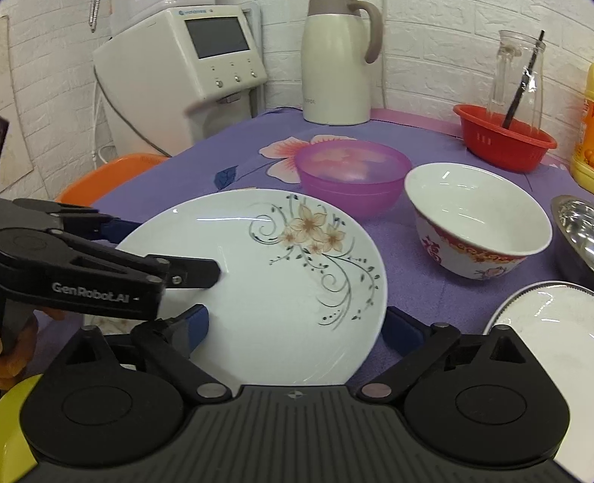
**For the spot at [102, 80] and the spot at [185, 359], which is farther from the camera?**
spot at [102, 80]

**Is the spot at [207, 54] out past 20 centimetres from the camera? Yes or no?**
yes

**Depth to the spot at [126, 277], please. Report lengths in cm. Number only.**
9.8

**From the camera, how far is the spot at [238, 117] in cm? Number only.**
64.3

